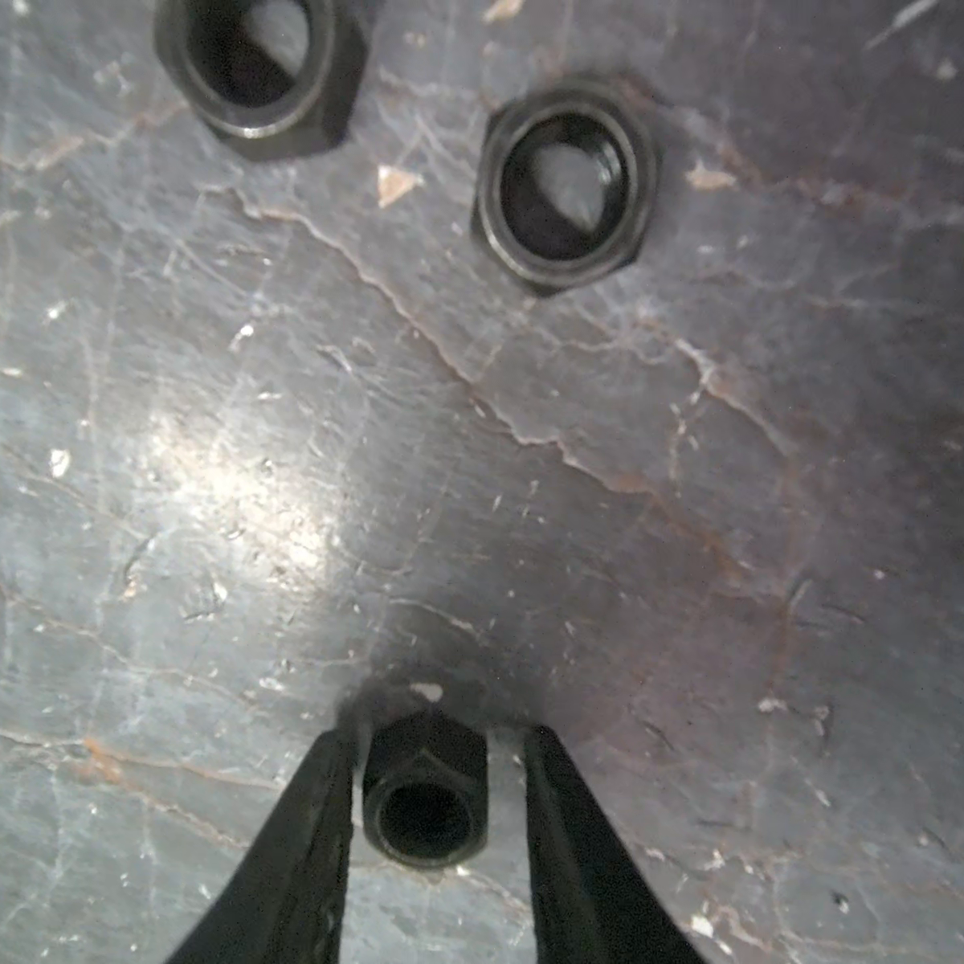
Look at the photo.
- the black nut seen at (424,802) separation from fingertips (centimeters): 0.5
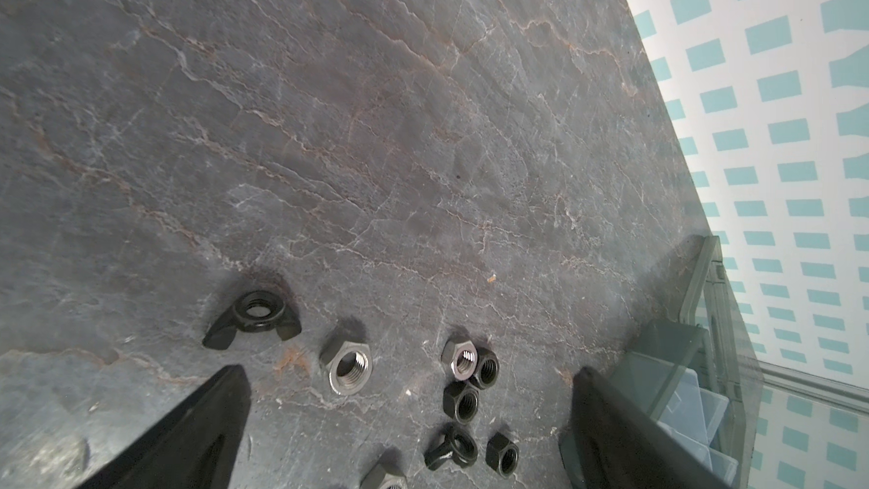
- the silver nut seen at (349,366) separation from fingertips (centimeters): 8.8
